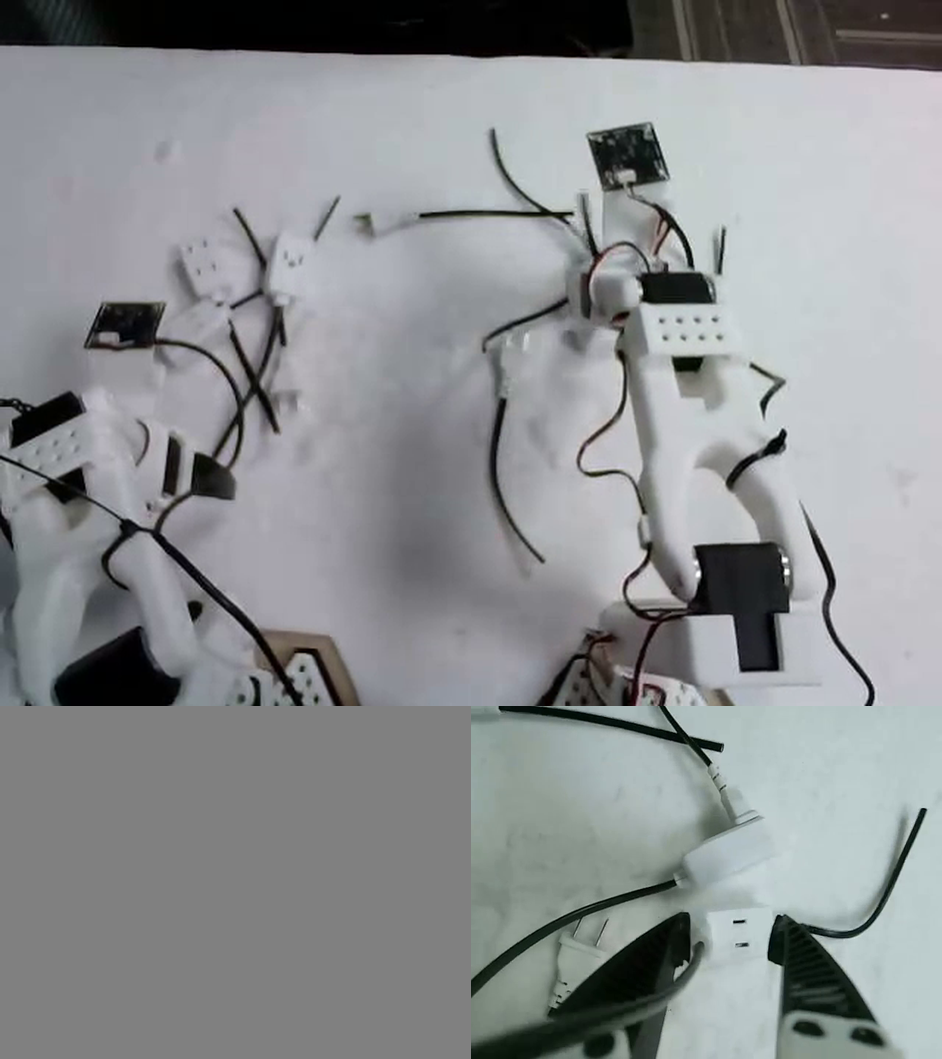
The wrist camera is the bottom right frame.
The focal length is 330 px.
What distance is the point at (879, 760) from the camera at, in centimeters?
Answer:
About 20.7 cm
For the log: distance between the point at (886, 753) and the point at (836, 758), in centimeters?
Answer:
About 3.3 cm
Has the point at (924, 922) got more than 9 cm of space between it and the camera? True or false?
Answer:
True
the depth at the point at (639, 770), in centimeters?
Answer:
About 19.6 cm
